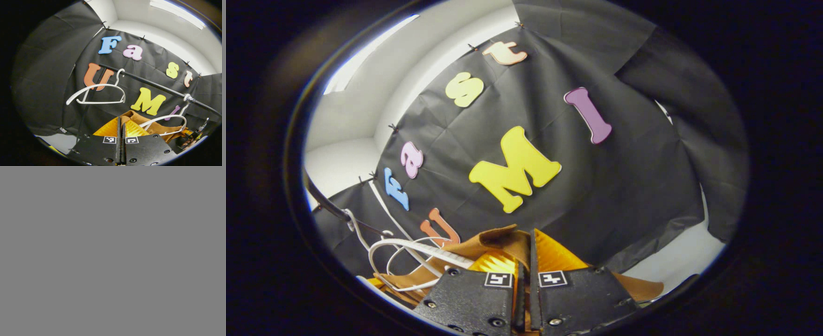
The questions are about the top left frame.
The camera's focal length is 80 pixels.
Q: What depth would a depth sensor at the camera report for the black rail at x=150, y=83?
(a) 23.6 cm (b) 10.8 cm (c) 5.0 cm
A: (a) 23.6 cm
Q: So how far is the surface at x=117, y=41 from the black rail at x=150, y=83?
(a) 711.2 cm (b) 166.8 cm (c) 344.4 cm (d) 80.8 cm
A: (d) 80.8 cm
Q: What is the direct line distance between the surface at x=96, y=73 and the surface at x=108, y=104?
(a) 58.2 cm (b) 38.4 cm
A: (b) 38.4 cm
Q: Kindly provide the distance between the surface at x=175, y=59 and the surface at x=68, y=93.
(a) 143.5 cm (b) 85.2 cm
A: (a) 143.5 cm
